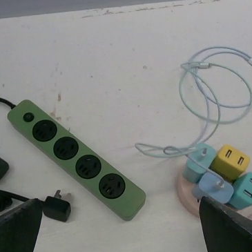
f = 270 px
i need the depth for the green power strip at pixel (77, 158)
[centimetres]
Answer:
38.9
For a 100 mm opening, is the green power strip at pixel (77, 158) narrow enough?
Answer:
yes
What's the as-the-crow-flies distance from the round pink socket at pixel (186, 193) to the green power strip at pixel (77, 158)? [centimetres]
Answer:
16.5
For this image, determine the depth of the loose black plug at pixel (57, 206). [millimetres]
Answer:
359
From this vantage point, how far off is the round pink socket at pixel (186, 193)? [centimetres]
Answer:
38.8
